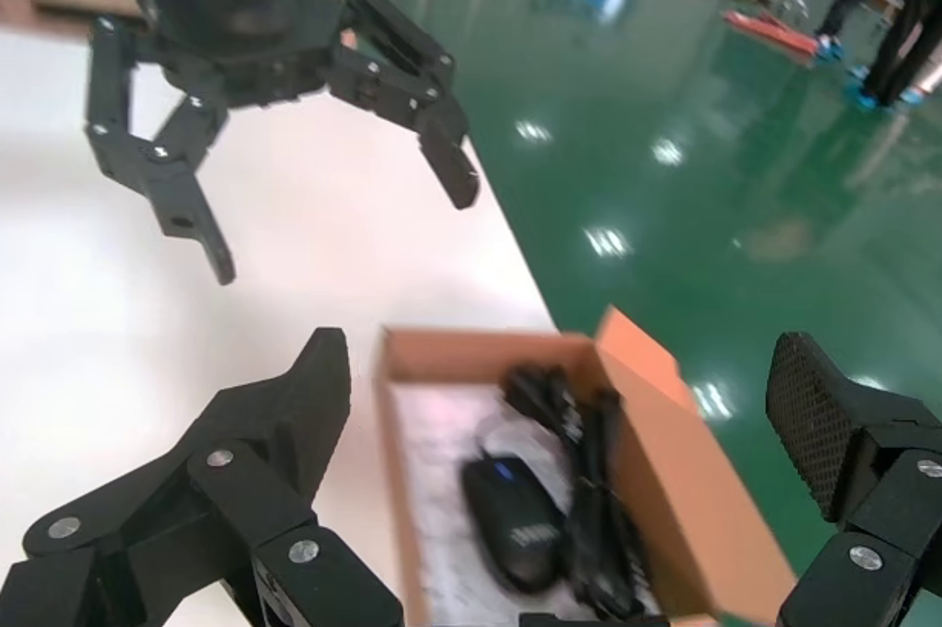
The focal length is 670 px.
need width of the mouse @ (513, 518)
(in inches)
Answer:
2.2 in.
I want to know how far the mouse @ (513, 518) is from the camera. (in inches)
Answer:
17.2 in.
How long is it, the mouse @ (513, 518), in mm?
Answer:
97 mm.
